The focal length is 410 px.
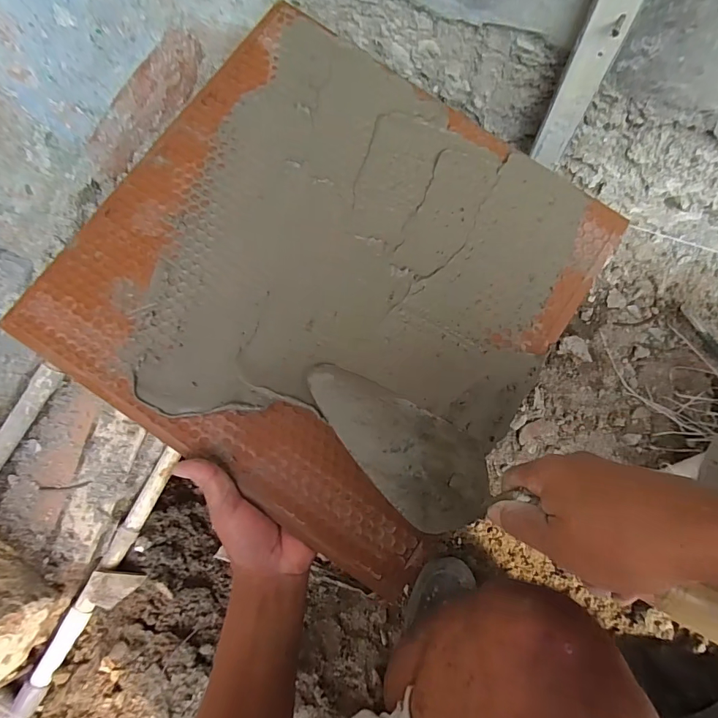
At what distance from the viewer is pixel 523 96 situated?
17.66 inches

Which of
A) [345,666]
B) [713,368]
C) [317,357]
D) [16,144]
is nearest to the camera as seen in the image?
[317,357]

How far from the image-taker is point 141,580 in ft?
2.004

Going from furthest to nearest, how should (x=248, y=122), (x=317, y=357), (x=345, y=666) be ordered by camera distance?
(x=345, y=666)
(x=248, y=122)
(x=317, y=357)

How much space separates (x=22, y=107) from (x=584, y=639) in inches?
26.03

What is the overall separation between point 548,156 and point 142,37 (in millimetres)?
497

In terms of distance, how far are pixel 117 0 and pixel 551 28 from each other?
453 mm

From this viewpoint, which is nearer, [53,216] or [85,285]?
[85,285]

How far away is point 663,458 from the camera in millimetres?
499

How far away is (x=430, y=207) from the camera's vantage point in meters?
0.378

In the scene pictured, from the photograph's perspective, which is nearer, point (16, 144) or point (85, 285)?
point (85, 285)

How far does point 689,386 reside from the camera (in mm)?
508

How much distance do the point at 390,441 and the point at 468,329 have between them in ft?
0.399

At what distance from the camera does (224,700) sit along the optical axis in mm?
303

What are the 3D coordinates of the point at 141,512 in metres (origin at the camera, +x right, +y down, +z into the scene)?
(-0.332, 0.237, 0.628)

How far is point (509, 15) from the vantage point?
37.7 cm

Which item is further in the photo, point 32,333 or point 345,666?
point 345,666

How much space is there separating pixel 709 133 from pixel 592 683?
0.499m

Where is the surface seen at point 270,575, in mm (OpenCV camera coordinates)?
(-68, 169, 313)

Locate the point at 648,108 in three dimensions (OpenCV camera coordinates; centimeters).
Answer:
(28.2, -24.2, 39.9)

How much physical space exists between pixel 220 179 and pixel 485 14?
0.932ft

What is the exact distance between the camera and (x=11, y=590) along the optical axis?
21.41 inches

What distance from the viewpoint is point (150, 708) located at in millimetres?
557
